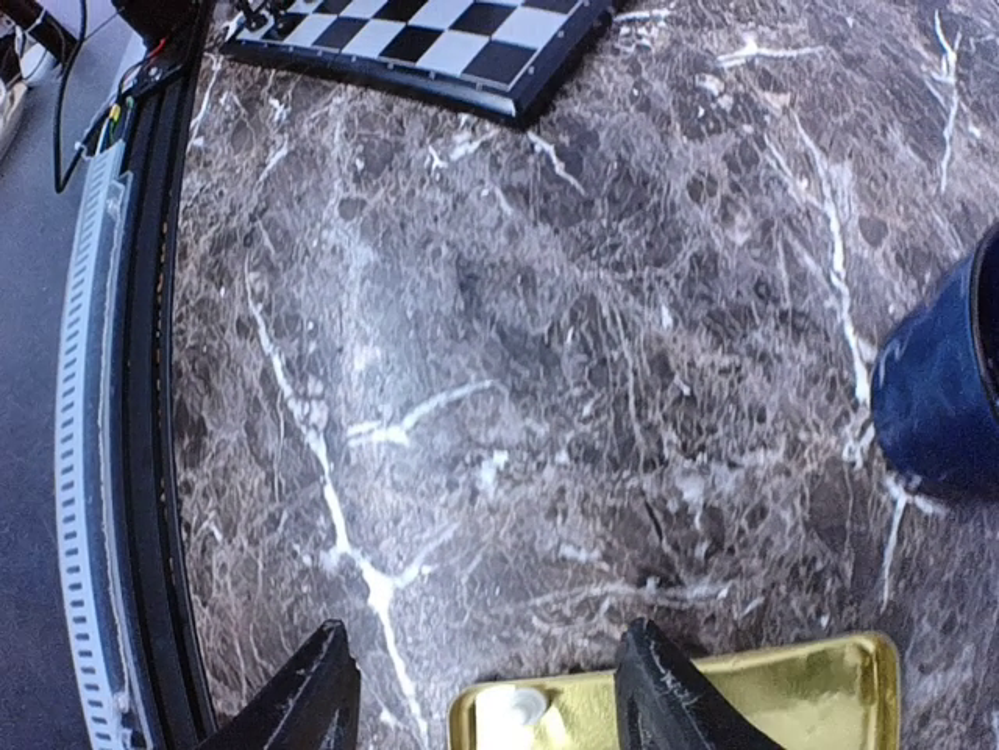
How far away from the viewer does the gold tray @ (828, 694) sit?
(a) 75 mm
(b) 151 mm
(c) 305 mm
b

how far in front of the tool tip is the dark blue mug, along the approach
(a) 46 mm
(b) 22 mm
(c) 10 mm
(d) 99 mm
a

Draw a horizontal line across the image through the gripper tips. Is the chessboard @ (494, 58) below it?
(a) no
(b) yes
a

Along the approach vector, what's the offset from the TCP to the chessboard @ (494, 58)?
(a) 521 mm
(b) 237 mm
b

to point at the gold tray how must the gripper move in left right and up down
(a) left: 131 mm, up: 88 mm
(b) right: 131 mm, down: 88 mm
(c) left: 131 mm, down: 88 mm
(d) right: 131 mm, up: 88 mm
b

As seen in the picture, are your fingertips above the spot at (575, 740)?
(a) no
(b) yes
b

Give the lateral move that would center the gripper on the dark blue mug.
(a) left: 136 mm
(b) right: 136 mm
b

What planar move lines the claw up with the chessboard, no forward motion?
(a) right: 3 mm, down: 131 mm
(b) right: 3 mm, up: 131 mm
b

